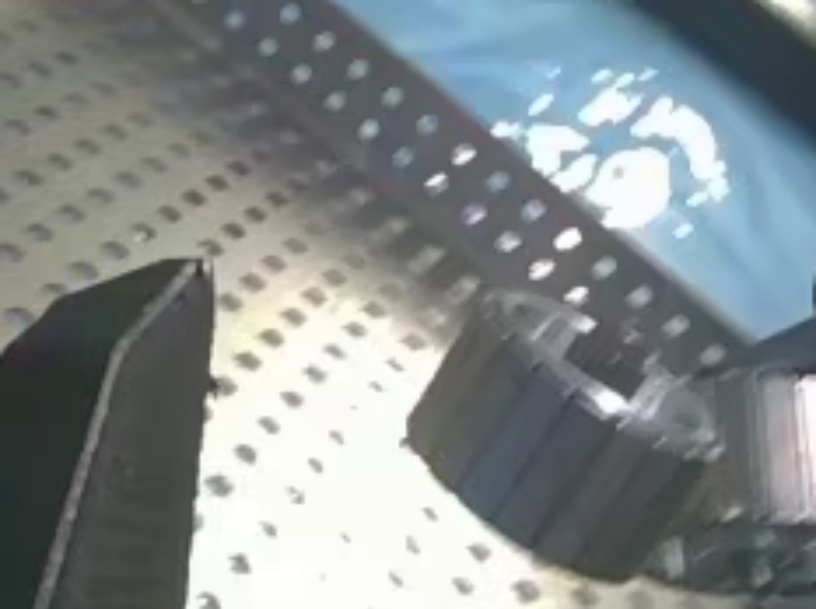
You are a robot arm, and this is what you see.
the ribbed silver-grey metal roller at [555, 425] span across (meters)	0.033
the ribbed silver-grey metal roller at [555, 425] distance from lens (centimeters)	15.9
